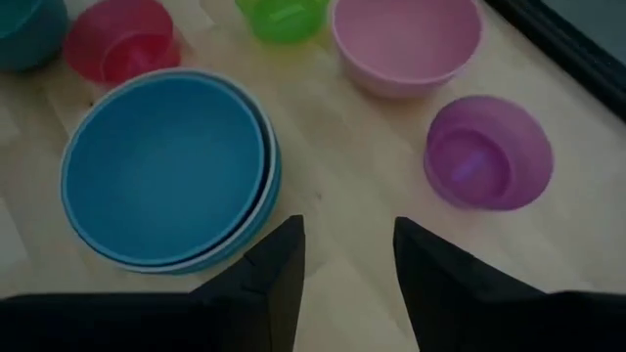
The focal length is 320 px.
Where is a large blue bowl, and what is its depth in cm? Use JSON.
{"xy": [163, 161], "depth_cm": 29.5}
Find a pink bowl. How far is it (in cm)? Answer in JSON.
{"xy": [407, 39], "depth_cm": 37.4}
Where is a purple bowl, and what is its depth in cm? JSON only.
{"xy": [487, 156], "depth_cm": 34.6}
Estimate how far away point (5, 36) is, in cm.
32.7
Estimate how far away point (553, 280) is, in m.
0.309
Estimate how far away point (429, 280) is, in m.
0.076
